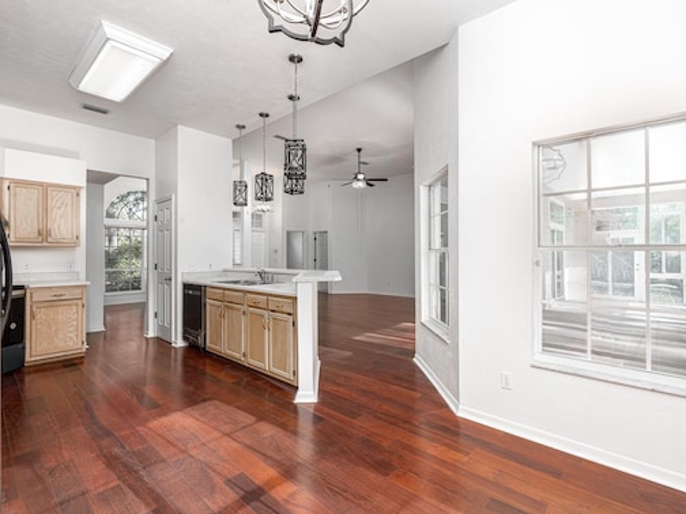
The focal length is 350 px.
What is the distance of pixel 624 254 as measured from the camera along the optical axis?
6.95ft

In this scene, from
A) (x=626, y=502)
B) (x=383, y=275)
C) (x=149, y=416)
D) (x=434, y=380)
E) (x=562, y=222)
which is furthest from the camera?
(x=383, y=275)

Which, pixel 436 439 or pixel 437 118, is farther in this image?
pixel 437 118

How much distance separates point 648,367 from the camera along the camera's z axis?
6.66 ft

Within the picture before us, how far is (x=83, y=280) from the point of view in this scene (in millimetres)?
4902

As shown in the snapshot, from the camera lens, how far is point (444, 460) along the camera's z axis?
7.14ft

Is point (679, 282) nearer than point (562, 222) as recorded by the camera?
Yes

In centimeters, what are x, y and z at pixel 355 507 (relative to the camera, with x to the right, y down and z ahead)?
(7, 125, 178)

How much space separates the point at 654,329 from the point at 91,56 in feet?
15.0

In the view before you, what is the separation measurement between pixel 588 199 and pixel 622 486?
165 cm

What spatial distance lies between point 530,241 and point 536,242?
0.05 metres

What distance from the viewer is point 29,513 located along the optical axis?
179 centimetres

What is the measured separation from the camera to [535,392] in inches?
93.7

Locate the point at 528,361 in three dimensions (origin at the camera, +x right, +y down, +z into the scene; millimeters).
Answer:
(1278, 711, 2404)

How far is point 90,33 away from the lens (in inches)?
111

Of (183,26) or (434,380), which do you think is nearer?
(183,26)

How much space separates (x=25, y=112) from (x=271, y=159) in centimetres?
442

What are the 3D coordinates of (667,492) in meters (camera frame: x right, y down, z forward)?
(1.73, 1.25, 1.87)

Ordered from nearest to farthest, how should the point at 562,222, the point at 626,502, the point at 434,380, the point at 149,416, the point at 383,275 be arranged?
1. the point at 626,502
2. the point at 562,222
3. the point at 149,416
4. the point at 434,380
5. the point at 383,275

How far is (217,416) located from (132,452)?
60 cm

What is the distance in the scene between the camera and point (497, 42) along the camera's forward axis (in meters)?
2.50

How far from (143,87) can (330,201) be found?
22.4ft

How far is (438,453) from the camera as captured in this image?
2249 millimetres
